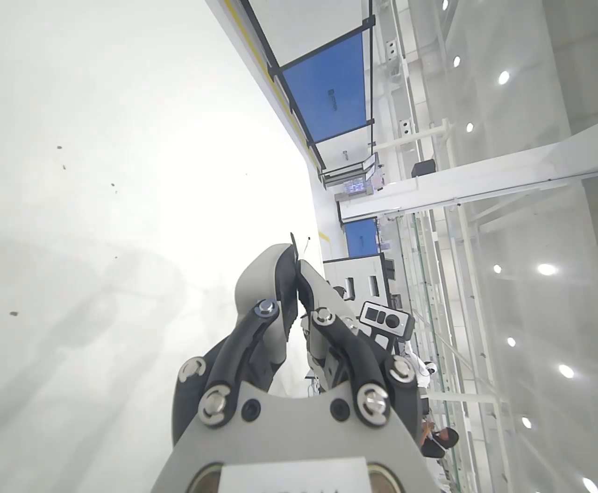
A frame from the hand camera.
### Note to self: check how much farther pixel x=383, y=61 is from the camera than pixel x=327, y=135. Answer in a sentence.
That's about 1.50 metres.

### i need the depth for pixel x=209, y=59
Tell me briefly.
Close to 0.26 metres.

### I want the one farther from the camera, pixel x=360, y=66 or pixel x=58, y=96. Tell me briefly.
Pixel x=360, y=66, I'd say.

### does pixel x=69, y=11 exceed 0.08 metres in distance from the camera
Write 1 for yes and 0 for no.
1

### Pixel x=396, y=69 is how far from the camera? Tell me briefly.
Roughly 3.85 metres from the viewpoint.

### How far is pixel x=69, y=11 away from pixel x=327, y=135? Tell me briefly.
~2.64 metres

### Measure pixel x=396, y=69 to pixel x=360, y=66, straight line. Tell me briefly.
About 3.09 metres apart.

